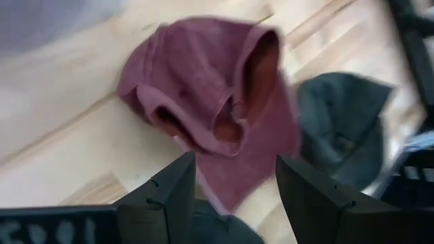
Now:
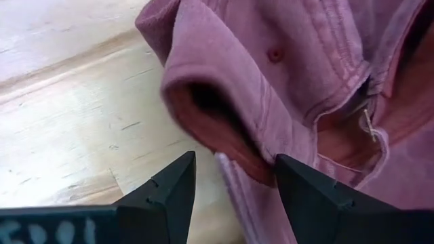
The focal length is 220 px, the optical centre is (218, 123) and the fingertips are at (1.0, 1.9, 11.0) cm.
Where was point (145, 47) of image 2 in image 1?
[117, 100]
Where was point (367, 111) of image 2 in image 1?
[233, 113]
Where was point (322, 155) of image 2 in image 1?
[217, 139]
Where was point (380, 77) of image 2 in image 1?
[236, 95]
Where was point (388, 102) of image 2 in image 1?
[243, 105]
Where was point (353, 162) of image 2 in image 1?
[233, 139]
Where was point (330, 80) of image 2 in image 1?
[209, 105]
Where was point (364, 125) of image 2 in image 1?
[234, 120]
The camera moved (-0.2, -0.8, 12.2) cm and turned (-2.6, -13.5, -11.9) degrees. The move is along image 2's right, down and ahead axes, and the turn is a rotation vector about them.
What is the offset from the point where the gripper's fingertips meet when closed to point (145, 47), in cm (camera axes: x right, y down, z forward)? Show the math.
In image 1: (117, 100)
Lens distortion: small
Without the rotation = (117, 100) rotated by (2.6, 13.5, 11.9) degrees = (181, 78)
Shift in x = 181 - 145 = 36 px
Pixels from centre = 181 - 218 = -37 px
Depth = (focal length * move right - pixels from centre * move ahead) / shift = (220 * (-0.2) - (-37) * 12.2) / 36 = (-44 - (-451.4)) / 36 = 407.4 / 36 = 11.3 cm
Right of the camera = (x - centre x) * depth / focal length = (145 - 218) * 11.3 / 220 = -3.7 cm
Down from the camera = (y - centre y) * depth / focal length = (47 - 123) * 11.3 / 220 = -3.9 cm
From the fingertips = (right, down, depth) - fingertips = (-3.7, -3.9, 11.3) - (1.0, 1.9, 11.0) = (-4.7, -5.8, 0.3) cm
If I closed now, would that point be between the fingertips? no
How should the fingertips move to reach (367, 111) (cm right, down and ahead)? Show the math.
In image 1: (233, 113)
Lens distortion: small
Without the rotation = (233, 113) rotated by (2.6, 13.5, 11.9) degrees = (290, 111)
Shift in x = 290 - 367 = -77 px
Pixels from centre = 290 - 218 = 72 px
Depth = (focal length * move right - pixels from centre * move ahead) / shift = (220 * (-0.2) - 72 * 12.2) / (-77) = (-44 - 878.4) / (-77) = -922.4 / (-77) = 12.0 cm
Right of the camera = (x - centre x) * depth / focal length = (367 - 218) * 12.0 / 220 = 8.1 cm
Down from the camera = (y - centre y) * depth / focal length = (111 - 123) * 12.0 / 220 = -0.7 cm
From the fingertips = (right, down, depth) - fingertips = (8.1, -0.7, 12.0) - (1.0, 1.9, 11.0) = (7.1, -2.6, 1.0) cm
If I closed now, would that point be between the fingertips? no
